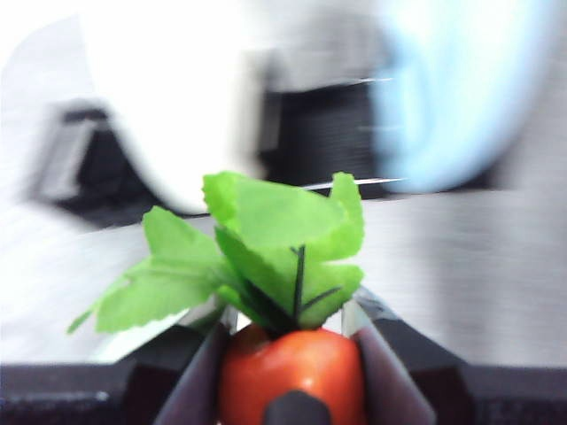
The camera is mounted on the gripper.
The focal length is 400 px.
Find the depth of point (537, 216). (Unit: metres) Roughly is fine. Close to 0.26 metres.
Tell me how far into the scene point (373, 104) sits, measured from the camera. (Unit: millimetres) 336 millimetres from the camera.
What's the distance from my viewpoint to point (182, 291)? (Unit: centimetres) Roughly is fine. Maybe 10 centimetres.
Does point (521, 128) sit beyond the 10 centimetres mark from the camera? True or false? true
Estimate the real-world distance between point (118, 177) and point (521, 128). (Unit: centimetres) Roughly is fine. That's roughly 33 centimetres.
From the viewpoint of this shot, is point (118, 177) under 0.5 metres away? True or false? true
